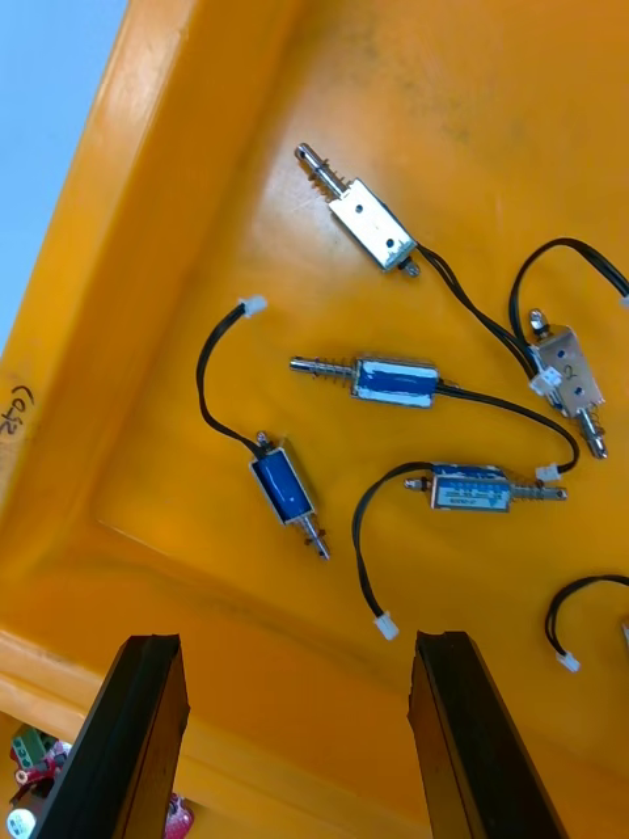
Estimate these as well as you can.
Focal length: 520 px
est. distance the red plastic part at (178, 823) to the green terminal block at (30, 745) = 8 cm.
